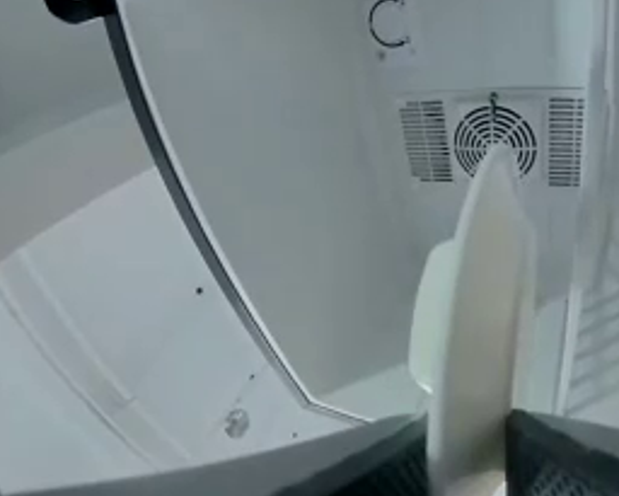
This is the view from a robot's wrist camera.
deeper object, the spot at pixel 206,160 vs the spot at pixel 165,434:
The spot at pixel 165,434.
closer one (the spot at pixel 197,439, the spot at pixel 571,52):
The spot at pixel 571,52.
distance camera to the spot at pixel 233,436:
3.10 m.
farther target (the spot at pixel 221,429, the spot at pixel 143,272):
The spot at pixel 221,429.
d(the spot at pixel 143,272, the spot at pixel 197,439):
1.33 m.
